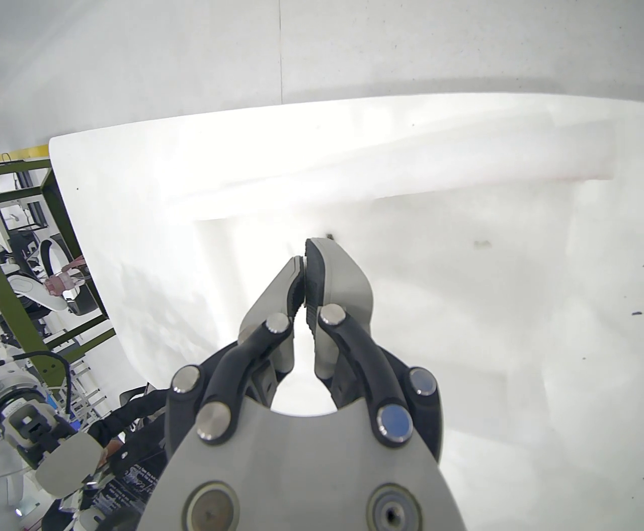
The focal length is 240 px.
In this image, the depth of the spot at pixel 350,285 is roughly 100 mm.
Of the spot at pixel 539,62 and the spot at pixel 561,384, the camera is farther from the spot at pixel 539,62.
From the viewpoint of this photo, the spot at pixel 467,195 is 123 mm away.
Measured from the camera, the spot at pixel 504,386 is 160 mm away.
